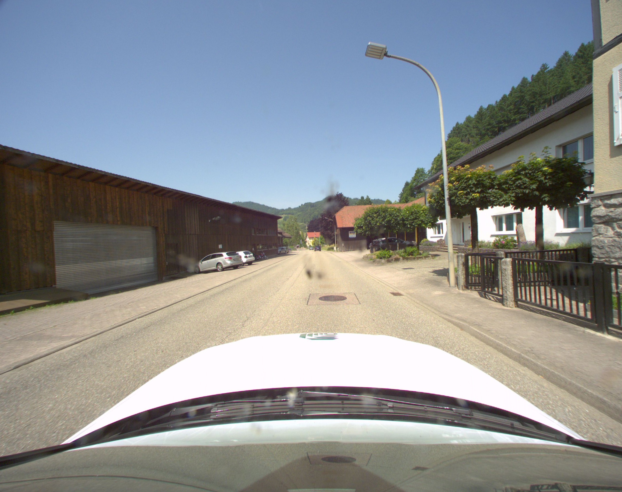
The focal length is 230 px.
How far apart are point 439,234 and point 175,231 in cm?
2403

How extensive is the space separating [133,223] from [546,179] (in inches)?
857

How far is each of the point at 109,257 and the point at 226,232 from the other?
12.9 m

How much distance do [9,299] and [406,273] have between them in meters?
17.4

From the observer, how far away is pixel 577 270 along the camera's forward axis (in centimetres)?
374

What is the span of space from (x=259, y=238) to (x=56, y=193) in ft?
80.2

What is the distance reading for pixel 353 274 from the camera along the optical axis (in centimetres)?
1212

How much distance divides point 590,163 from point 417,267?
800cm

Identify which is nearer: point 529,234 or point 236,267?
point 529,234

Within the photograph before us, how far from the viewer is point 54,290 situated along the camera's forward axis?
1171 cm

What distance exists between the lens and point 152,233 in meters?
18.3

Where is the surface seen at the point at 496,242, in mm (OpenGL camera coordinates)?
(10435, 101, -13413)

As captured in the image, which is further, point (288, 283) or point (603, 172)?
point (288, 283)

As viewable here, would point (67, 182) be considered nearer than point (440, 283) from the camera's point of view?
No

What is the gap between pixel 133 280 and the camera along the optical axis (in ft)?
54.7

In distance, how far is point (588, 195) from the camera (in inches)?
182

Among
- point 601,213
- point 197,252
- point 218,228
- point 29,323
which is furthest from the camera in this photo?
point 218,228

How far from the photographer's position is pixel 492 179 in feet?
22.3

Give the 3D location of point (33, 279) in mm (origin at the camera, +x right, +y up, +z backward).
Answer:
(-13876, -1665, -11455)

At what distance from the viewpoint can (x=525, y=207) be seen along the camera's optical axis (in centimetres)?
789

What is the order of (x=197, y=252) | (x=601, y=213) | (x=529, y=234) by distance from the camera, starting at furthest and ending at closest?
(x=197, y=252) > (x=529, y=234) > (x=601, y=213)

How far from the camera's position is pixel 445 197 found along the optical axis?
722 centimetres

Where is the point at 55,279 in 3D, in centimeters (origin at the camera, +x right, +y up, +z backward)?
(-1365, -183, -1223)
